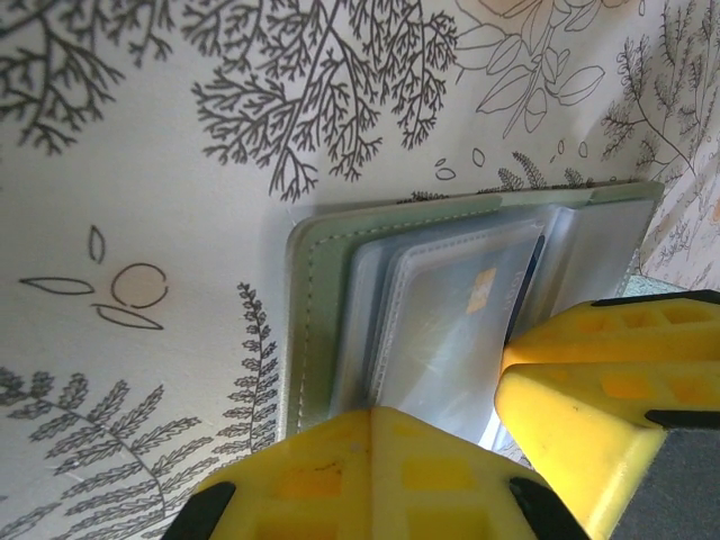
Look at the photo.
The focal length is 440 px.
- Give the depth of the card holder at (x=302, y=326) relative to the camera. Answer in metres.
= 0.081
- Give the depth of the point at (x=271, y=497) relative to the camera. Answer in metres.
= 0.061
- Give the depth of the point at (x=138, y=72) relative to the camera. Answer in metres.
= 0.051
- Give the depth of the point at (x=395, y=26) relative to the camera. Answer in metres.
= 0.070
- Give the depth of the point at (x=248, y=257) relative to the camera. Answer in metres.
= 0.071
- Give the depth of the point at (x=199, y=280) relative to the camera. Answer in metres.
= 0.067
